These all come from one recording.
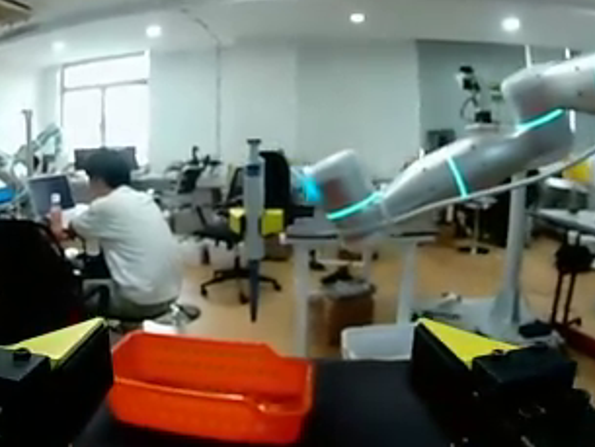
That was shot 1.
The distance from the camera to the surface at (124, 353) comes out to 0.59 m.
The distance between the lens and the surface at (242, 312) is 2.79 m.
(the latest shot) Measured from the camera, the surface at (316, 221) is 2.07 m away.
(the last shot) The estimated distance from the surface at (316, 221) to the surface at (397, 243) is 0.45 m.
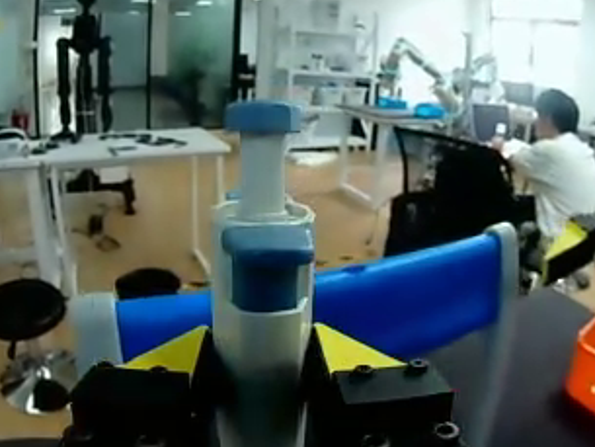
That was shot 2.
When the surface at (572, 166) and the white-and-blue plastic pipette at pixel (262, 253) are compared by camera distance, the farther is the surface at (572, 166).
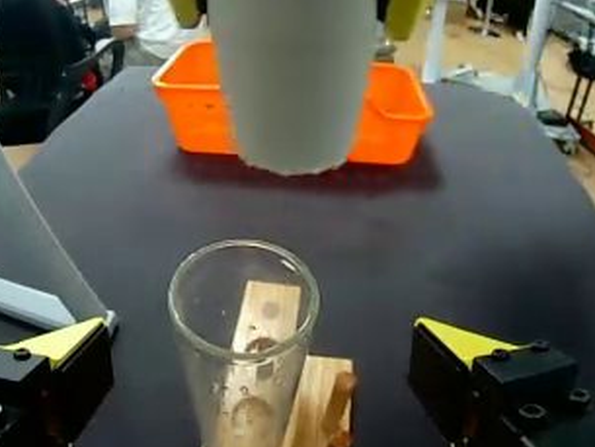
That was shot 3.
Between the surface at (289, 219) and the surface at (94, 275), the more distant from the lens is the surface at (289, 219).
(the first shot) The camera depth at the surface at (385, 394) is 0.62 m.
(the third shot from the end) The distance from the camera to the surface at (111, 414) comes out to 0.52 m.
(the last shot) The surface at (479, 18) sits 4.07 m from the camera.
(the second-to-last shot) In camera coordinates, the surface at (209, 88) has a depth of 5.66 m.
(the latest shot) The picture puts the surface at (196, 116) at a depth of 0.41 m.
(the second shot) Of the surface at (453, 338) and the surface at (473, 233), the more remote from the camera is the surface at (473, 233).
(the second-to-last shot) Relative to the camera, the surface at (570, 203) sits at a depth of 1.53 m.
